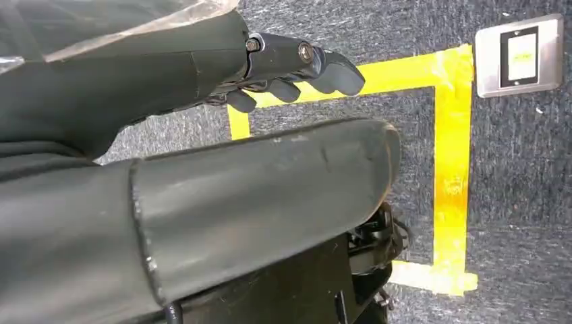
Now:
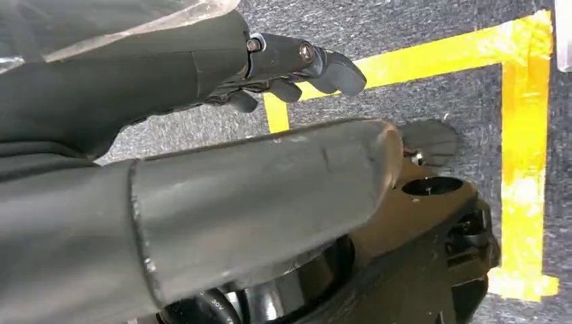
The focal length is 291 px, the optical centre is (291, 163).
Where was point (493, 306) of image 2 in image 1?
[426, 300]
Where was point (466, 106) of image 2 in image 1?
[406, 122]
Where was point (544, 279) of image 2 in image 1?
[467, 276]
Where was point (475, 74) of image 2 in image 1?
[414, 94]
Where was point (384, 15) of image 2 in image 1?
[338, 35]
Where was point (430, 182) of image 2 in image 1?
hidden
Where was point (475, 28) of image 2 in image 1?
[414, 53]
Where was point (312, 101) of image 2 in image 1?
[272, 109]
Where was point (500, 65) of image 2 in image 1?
[433, 87]
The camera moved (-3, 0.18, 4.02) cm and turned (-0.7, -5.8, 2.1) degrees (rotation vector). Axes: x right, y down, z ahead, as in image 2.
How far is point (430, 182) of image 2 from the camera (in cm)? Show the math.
Match in image 1: hidden, so can't triangulate
Estimated depth ~ 26.5 cm
